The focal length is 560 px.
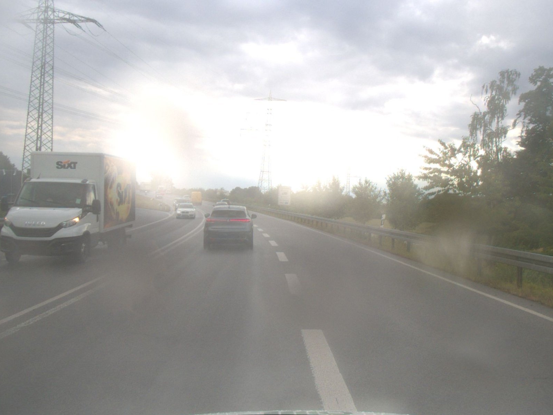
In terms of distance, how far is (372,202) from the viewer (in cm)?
4892

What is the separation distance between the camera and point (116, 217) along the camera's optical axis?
17.6 meters

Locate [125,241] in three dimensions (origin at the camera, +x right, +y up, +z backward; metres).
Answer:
(-5.39, -1.14, -19.92)

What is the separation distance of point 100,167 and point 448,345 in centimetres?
1358

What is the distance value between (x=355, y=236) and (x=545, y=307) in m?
17.6

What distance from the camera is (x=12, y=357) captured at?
5604 millimetres

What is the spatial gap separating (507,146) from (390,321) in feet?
173

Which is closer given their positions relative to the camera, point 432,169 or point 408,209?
point 432,169

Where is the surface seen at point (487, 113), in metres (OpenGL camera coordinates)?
(21.31, 9.07, -56.31)

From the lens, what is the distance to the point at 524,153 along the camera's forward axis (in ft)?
177

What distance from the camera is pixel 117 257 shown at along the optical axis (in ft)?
53.5

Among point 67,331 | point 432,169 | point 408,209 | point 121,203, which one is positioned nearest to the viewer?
point 67,331

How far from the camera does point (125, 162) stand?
1878cm

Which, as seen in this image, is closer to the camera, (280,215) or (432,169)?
(432,169)

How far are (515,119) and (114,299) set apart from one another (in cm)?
5377

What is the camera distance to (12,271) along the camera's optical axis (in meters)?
12.8

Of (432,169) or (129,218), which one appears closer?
(129,218)

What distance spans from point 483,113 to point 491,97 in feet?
6.31

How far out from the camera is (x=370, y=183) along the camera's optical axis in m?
49.1

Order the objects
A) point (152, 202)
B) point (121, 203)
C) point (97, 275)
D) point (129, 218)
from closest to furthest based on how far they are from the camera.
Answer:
point (97, 275) → point (121, 203) → point (129, 218) → point (152, 202)

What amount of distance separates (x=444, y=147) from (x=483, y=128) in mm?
28762

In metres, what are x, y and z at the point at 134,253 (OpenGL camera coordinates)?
(-4.55, -1.39, -17.90)

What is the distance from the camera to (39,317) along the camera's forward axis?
7615mm
